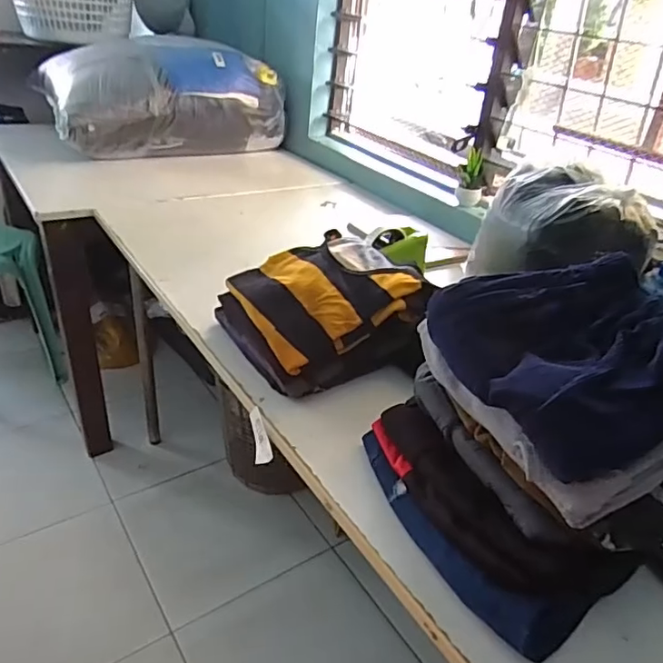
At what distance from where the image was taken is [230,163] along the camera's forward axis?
1.668 m

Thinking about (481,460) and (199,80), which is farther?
(199,80)

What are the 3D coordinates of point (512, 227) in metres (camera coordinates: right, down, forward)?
(0.298, -0.171, 0.905)

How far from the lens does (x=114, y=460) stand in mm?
1514

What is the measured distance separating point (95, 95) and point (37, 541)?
1071mm

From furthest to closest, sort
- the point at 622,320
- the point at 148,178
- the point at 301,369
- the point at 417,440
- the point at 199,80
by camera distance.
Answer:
the point at 148,178
the point at 199,80
the point at 301,369
the point at 417,440
the point at 622,320

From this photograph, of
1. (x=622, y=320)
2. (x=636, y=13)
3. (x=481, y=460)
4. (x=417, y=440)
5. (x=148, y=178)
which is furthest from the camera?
(x=148, y=178)

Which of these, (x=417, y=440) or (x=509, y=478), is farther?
(x=417, y=440)

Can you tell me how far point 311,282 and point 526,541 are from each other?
41.6cm

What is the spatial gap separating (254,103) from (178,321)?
0.929 meters

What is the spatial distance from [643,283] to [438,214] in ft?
1.791

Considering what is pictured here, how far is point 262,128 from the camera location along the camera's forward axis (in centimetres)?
161.4

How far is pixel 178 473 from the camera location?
148.5 centimetres

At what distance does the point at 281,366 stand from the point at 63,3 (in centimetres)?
161.6

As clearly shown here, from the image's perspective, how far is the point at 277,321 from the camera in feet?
2.333

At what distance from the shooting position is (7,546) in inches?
50.57

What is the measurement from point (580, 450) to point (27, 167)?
1.623 metres

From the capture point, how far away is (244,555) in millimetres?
1263

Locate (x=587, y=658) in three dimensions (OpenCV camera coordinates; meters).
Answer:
(0.226, 0.289, 0.478)

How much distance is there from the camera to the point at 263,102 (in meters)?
1.568

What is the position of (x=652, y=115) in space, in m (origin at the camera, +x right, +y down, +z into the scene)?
(0.621, -0.417, 1.065)

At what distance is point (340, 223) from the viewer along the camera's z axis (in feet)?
4.059
